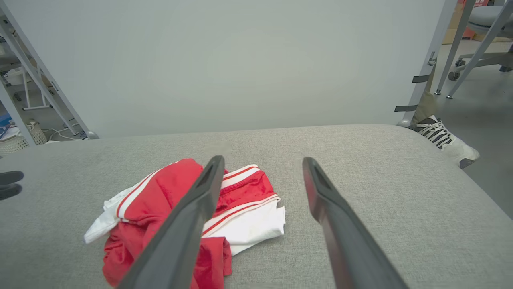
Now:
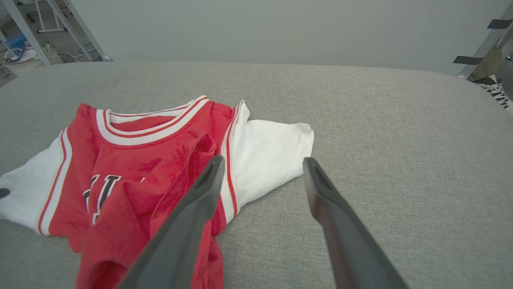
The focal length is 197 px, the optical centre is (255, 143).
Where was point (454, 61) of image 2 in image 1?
[394, 110]
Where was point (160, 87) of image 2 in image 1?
[139, 161]
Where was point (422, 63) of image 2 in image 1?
[368, 114]
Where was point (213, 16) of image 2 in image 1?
[189, 94]
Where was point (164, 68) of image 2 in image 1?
[144, 143]
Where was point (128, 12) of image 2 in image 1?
[113, 94]
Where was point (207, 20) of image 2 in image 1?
[183, 97]
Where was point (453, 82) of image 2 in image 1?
[388, 131]
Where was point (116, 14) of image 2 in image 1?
[102, 96]
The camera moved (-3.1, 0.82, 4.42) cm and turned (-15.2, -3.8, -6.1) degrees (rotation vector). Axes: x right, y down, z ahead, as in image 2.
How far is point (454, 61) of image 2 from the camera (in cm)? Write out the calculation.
Match in image 1: (394, 110)
Lens distortion: too large to triangulate
Depth by eye ≈ 48.4 cm
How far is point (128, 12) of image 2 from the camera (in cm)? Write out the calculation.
Match in image 1: (113, 94)
Lens distortion: too large to triangulate
Depth by eye ≈ 57.0 cm
